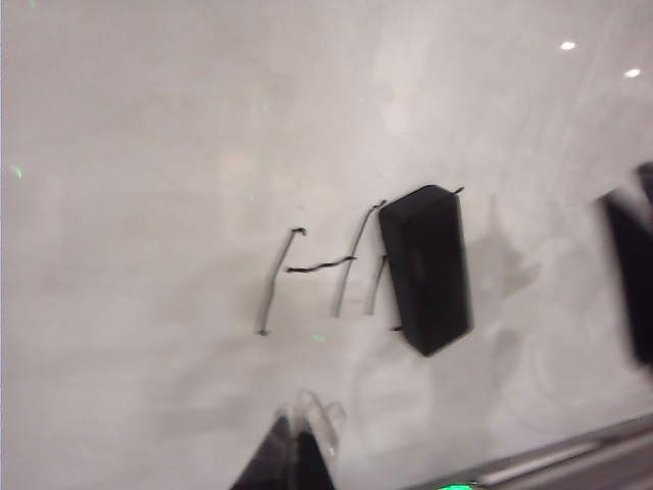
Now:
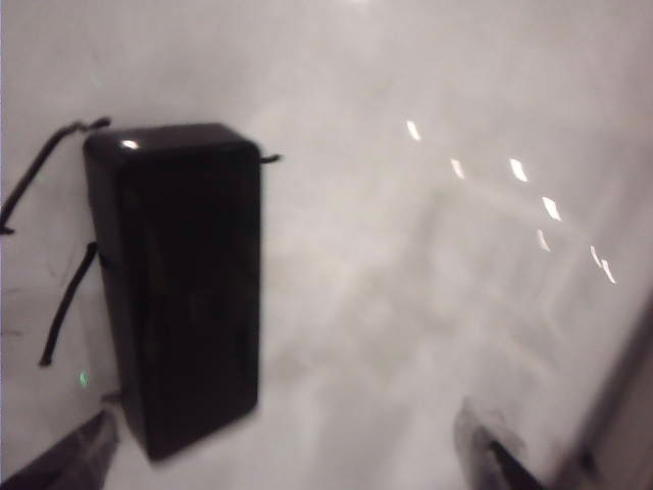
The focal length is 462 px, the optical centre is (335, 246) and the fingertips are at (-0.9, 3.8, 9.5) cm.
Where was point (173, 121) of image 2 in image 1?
[410, 191]
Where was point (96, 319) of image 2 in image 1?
[387, 290]
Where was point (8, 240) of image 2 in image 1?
[355, 261]
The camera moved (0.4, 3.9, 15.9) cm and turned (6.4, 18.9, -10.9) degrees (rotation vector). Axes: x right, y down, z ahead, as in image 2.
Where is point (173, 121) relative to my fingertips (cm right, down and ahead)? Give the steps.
Same point in image 1: (410, 191)
Lens distortion: small
Corrected for the turn = (410, 191) rotated by (-6.4, -18.9, 10.9) degrees = (261, 244)
Disparity in y = 244 - 121 = 123 px
Pixels from centre = 244 - 246 = -2 px
Depth = (focal length * move down - pixels from centre * move ahead) / disparity = (462 * 3.9 - (-2) * 15.9) / 123 = (1801.8 - (-31.8)) / 123 = 1833.6 / 123 = 14.9 cm
Right of the camera = (x - centre x) * depth / focal length = (173 - 335) * 14.9 / 462 = -5.2 cm
Down from the camera = (y - centre y) * depth / focal length = (121 - 246) * 14.9 / 462 = -4.0 cm
Offset = (right, down, depth) - fingertips = (-5.2, -4.0, 14.9) - (-0.9, 3.8, 9.5) = (-4.3, -7.8, 5.4) cm
Is that point where the fingertips would close? no
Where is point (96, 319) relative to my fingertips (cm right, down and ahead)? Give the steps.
Same point in image 1: (387, 290)
Lens distortion: small
Corrected for the turn = (387, 290) rotated by (-6.4, -18.9, 10.9) degrees = (218, 339)
Disparity in x = 218 - 96 = 122 px
Pixels from centre = 218 - 335 = -117 px
Depth = (focal length * move right - pixels from centre * move ahead) / disparity = (462 * 0.4 - (-117) * 15.9) / 122 = (184.8 - (-1860.3)) / 122 = 2045.1 / 122 = 16.8 cm
Right of the camera = (x - centre x) * depth / focal length = (96 - 335) * 16.8 / 462 = -8.7 cm
Down from the camera = (y - centre y) * depth / focal length = (319 - 246) * 16.8 / 462 = 2.7 cm
Offset = (right, down, depth) - fingertips = (-8.7, 2.7, 16.8) - (-0.9, 3.8, 9.5) = (-7.8, -1.1, 7.3) cm
Is that point where the fingertips would close? no
